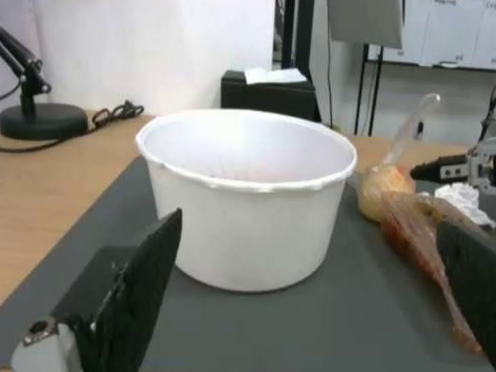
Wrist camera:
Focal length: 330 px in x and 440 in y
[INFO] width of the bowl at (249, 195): 17.9 cm
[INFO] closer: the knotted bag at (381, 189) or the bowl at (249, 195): the bowl
